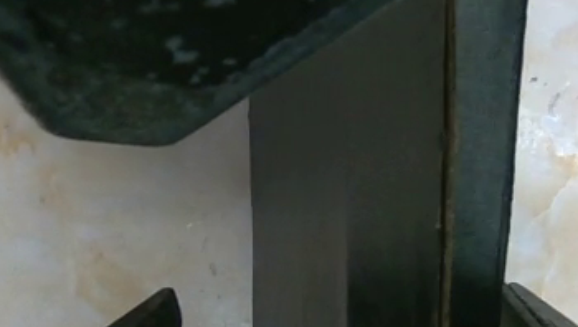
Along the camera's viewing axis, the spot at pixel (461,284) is 9.4 cm out.
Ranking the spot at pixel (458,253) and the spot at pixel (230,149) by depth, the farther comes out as the spot at pixel (230,149).
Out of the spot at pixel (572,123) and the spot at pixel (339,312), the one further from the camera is the spot at pixel (572,123).
